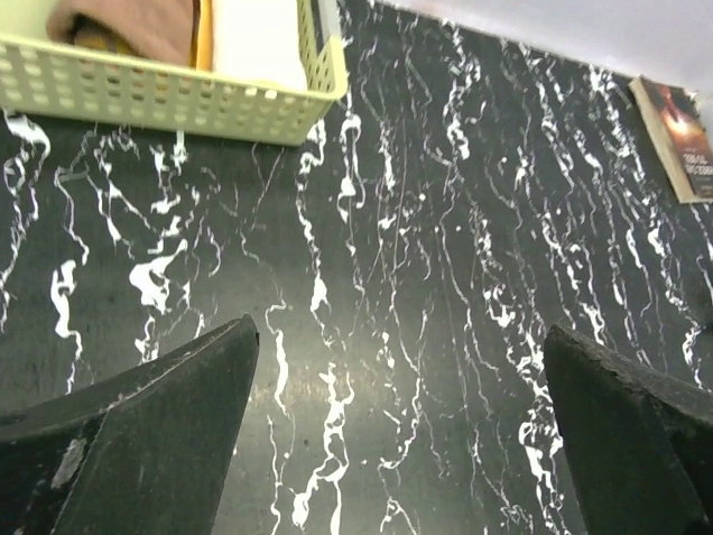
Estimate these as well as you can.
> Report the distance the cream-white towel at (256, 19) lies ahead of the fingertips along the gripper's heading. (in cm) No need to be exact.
33
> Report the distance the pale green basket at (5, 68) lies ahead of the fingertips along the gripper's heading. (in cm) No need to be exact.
20
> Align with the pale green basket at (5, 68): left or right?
left
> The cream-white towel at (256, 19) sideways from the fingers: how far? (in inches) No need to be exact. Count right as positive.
-5
